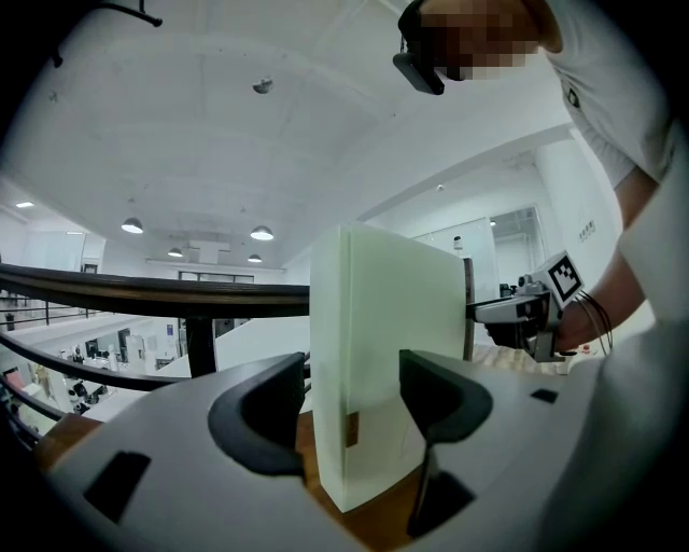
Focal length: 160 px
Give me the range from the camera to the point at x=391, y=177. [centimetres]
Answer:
The point at x=391, y=177 sits about 189.6 centimetres away.
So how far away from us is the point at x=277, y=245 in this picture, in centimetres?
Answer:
626.0 centimetres from the camera.
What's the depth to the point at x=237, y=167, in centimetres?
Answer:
It's roughly 265.9 centimetres from the lens.
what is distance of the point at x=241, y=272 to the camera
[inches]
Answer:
Close to 231.9 inches.
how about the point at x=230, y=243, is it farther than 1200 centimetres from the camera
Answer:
No
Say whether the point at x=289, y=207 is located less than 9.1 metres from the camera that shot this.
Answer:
Yes
